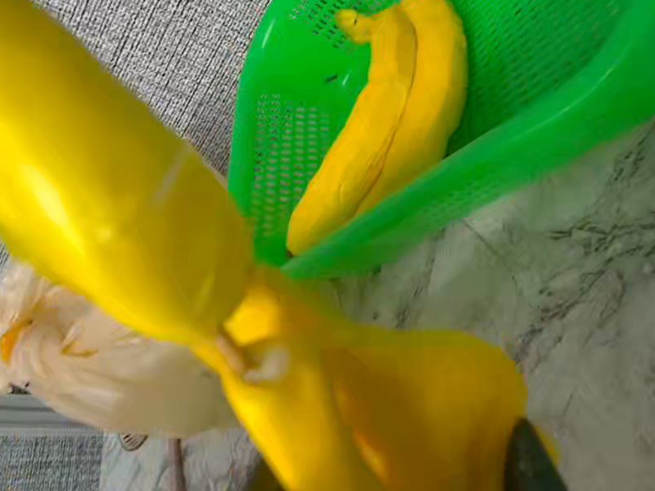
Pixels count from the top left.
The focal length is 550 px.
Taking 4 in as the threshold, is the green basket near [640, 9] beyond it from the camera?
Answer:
yes
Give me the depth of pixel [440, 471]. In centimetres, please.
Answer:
8.7 cm
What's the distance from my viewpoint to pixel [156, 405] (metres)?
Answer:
0.410 m
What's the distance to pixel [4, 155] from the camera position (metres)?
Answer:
0.066 m
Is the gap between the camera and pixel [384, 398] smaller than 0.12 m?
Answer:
yes
